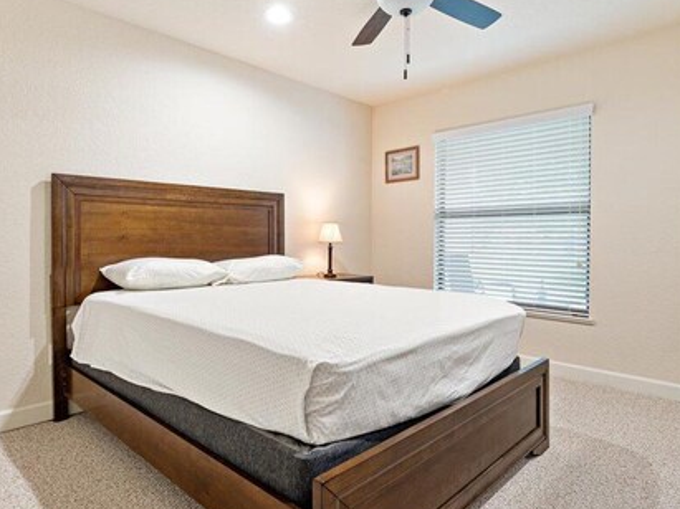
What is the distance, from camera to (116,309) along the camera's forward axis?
7.33ft

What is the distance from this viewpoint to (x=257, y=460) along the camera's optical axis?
140cm

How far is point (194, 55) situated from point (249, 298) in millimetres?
2035

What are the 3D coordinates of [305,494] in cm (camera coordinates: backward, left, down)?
(-125, 10, 65)

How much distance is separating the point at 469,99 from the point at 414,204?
1.07 m

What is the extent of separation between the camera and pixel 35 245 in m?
2.64

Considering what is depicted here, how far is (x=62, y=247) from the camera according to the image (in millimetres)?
2674

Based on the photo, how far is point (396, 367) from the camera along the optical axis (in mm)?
1475

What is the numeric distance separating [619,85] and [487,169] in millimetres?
1118

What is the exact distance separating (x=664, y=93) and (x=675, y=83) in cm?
8

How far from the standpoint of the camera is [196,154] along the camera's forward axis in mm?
3377

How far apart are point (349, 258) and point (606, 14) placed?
9.37 feet

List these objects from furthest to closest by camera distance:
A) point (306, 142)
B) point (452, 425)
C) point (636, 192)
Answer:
point (306, 142), point (636, 192), point (452, 425)

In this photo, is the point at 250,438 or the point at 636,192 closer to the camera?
the point at 250,438

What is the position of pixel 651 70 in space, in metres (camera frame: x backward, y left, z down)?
(-3.17, -2.11, -1.26)

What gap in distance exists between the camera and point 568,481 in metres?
2.05

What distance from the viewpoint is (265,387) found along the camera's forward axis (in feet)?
4.58

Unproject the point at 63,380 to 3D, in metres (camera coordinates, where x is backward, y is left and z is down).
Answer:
(-2.68, 1.63, 0.74)

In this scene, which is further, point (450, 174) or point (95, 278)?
point (450, 174)

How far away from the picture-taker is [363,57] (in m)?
3.57

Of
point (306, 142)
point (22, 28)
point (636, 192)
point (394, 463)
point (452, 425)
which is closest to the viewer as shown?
point (394, 463)

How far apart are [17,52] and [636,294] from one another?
422 cm

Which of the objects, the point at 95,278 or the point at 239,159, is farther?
the point at 239,159
